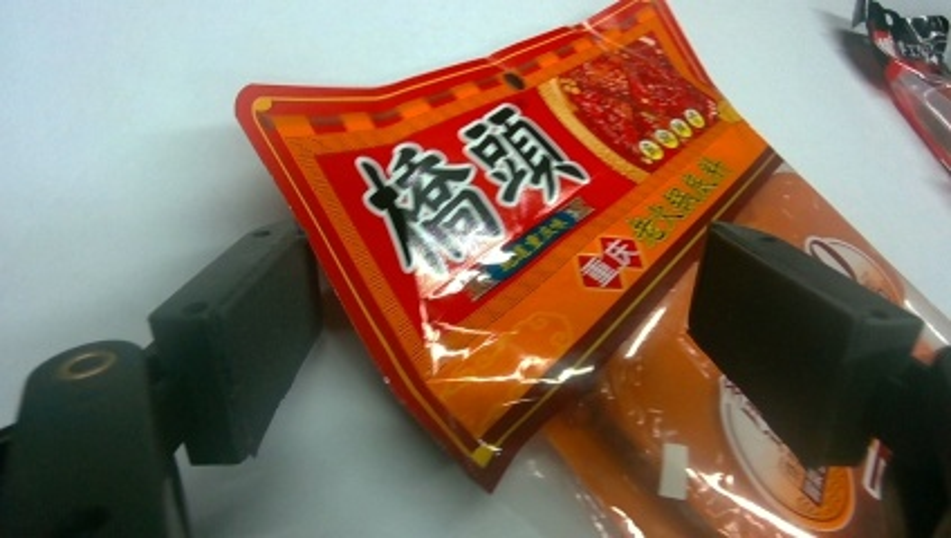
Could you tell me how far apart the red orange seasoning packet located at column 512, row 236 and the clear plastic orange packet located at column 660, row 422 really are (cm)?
5.3 cm
